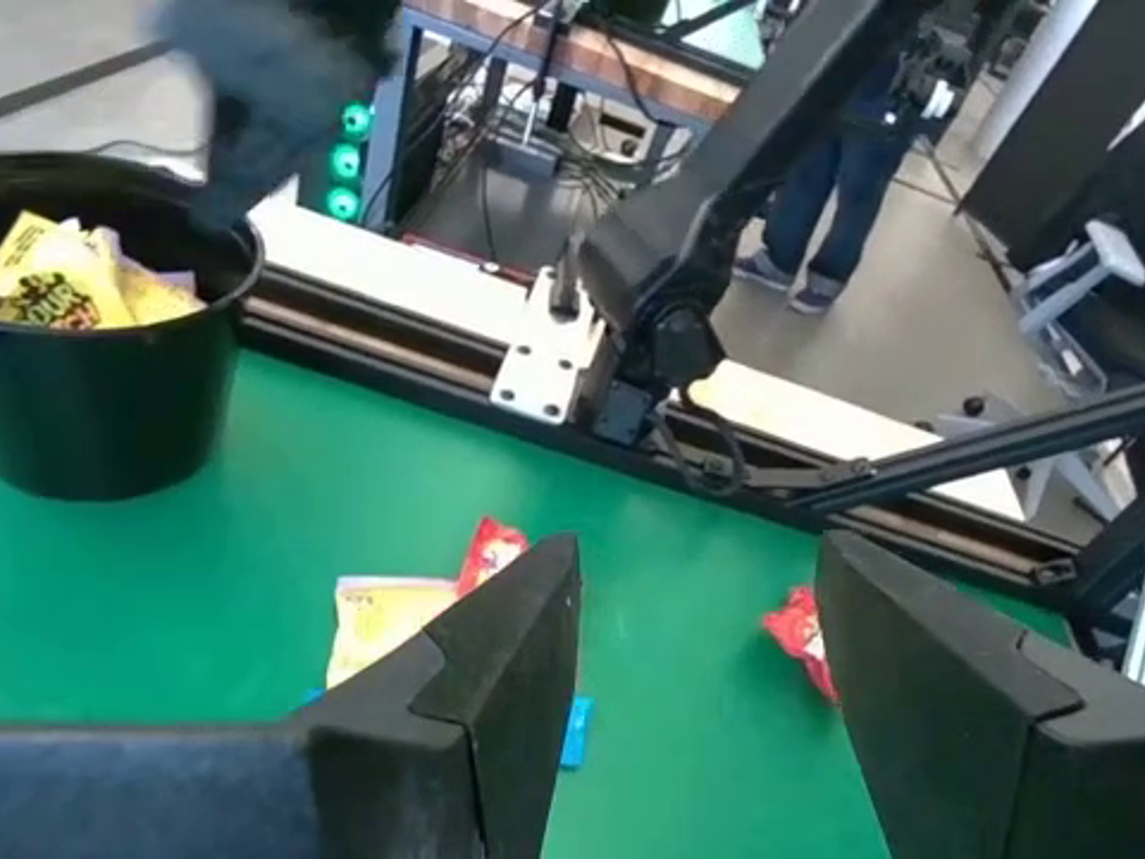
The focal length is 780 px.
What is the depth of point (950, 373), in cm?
266.7
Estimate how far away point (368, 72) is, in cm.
23.8
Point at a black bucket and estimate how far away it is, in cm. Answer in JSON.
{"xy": [89, 406], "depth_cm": 32.6}
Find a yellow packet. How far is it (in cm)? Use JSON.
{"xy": [385, 607], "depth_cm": 37.3}
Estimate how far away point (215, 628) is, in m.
0.346
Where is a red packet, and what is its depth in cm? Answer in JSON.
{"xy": [793, 621], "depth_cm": 43.5}
